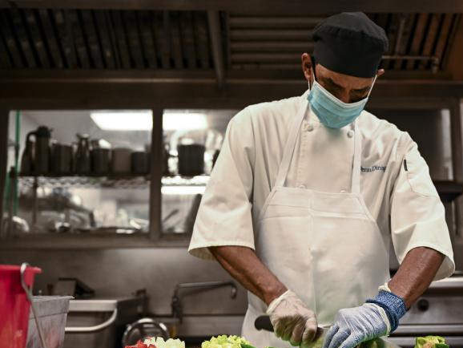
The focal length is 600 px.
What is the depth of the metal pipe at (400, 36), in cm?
349.9
